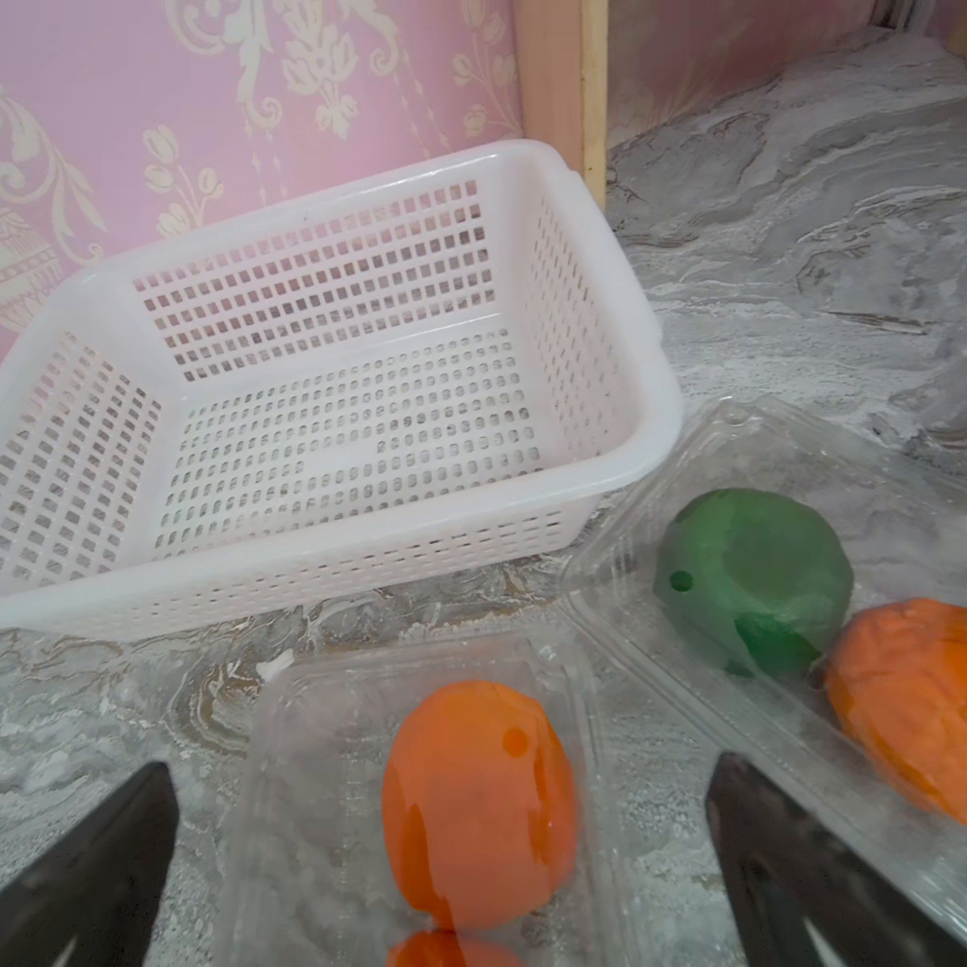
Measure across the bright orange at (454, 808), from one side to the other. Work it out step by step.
Physical size ≈ 6.3 cm
Edges: (384, 823), (573, 785)
Size in the image = √((573 - 384)² + (823 - 785)²) = 193 px
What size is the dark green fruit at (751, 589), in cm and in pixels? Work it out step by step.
Physical size ≈ 7.0 cm
Edges: (733, 671), (773, 493)
Size in the image = √((773 - 733)² + (671 - 493)²) = 182 px
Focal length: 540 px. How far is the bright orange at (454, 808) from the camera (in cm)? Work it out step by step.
Depth = focal length · physical size / size in the image = 540 · 6.3 / 193 = 17.6 cm
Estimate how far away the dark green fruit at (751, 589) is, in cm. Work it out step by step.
Depth = focal length · physical size / size in the image = 540 · 7.0 / 182 = 20.8 cm
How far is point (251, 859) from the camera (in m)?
0.24
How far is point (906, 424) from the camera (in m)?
0.29
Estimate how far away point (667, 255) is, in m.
0.42
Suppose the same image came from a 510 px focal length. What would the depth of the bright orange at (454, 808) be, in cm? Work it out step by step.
Depth = focal length · physical size / size in the image = 510 · 6.3 / 193 = 16.6 cm
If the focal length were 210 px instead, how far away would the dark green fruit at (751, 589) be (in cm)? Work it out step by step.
Depth = focal length · physical size / size in the image = 210 · 7.0 / 182 = 8.1 cm
